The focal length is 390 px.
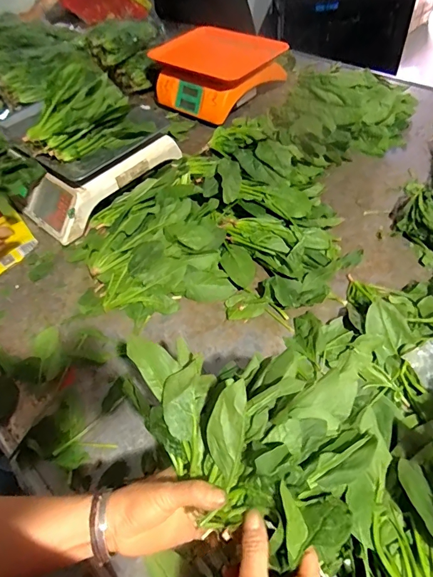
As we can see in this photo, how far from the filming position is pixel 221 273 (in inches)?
25.29

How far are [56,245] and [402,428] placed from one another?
2.134 feet

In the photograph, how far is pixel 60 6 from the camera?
155.6cm

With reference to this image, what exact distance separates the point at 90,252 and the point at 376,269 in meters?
0.50

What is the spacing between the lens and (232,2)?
5.162ft

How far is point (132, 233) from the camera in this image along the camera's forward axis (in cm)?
69.2

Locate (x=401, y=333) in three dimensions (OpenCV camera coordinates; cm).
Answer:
(25.7, 6.3, 54.6)

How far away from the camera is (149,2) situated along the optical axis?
161.4 cm

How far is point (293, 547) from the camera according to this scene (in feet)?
0.99

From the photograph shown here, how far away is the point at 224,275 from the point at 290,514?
395mm

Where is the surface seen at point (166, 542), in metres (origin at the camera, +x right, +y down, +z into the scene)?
(-0.047, 0.239, 0.369)

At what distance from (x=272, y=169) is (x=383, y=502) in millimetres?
535

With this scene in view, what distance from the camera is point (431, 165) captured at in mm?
806

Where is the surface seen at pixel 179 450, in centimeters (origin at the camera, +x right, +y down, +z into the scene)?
(-3.4, 15.1, 36.6)

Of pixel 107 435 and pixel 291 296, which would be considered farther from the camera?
pixel 291 296

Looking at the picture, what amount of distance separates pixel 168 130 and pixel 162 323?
0.60 m

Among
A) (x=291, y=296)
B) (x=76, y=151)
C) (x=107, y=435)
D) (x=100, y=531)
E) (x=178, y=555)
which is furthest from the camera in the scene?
(x=76, y=151)

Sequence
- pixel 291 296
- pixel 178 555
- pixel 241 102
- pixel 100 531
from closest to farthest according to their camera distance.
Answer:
pixel 100 531
pixel 178 555
pixel 291 296
pixel 241 102

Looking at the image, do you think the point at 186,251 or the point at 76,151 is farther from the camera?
the point at 76,151

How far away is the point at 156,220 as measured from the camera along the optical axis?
2.276ft

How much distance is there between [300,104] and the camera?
0.85 m

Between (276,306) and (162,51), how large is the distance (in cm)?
82.5

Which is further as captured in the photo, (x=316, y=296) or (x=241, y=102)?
(x=241, y=102)
